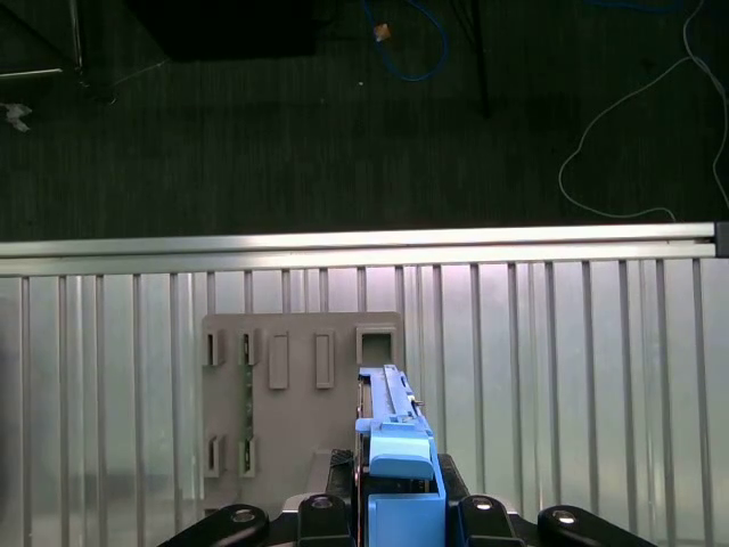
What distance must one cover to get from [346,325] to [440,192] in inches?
37.27

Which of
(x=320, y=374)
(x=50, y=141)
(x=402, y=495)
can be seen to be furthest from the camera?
(x=50, y=141)

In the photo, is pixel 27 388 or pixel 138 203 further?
pixel 138 203

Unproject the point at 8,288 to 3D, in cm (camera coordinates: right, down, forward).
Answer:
(-37.8, 1.0, 47.2)

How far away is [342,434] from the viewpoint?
1.513 feet

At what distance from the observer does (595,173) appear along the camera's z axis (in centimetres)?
133.6

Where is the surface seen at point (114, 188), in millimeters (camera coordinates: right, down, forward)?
(-739, -268, 1318)

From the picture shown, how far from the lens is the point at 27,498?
1.534ft

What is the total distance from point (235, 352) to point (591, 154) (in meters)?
1.274

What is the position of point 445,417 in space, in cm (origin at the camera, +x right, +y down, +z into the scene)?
(8.5, 14.5, 47.2)

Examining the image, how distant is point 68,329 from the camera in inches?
18.57

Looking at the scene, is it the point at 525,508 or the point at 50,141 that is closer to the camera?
the point at 525,508

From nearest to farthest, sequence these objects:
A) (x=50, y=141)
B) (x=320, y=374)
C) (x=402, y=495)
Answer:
(x=402, y=495), (x=320, y=374), (x=50, y=141)

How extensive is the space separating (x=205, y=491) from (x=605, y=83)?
1.489 metres

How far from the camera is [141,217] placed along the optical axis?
1317 mm

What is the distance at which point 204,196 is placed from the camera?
132.1cm

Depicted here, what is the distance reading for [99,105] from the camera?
1.322 metres

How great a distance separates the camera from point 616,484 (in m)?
0.472

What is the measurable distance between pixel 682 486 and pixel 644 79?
51.30 inches

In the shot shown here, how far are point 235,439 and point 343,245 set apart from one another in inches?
8.99

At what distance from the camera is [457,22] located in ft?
4.392

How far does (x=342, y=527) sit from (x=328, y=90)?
138.3 centimetres
